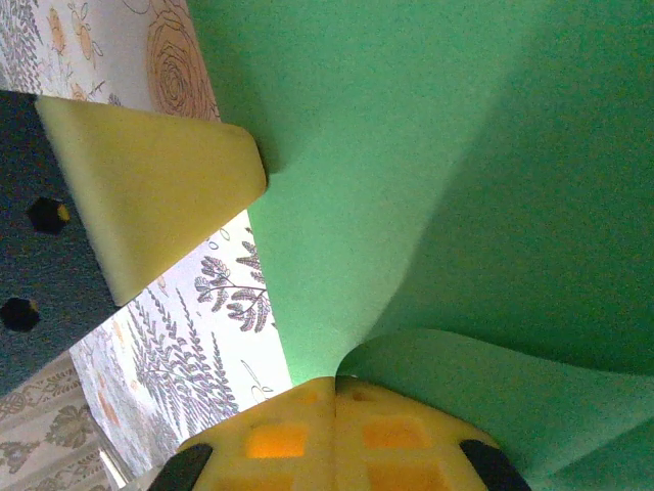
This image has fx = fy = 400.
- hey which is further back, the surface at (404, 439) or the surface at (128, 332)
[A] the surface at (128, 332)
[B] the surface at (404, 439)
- [A]
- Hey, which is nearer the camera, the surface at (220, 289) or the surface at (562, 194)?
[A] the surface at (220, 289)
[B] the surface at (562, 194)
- [B]
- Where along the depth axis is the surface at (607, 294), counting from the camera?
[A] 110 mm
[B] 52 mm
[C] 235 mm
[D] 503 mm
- [B]
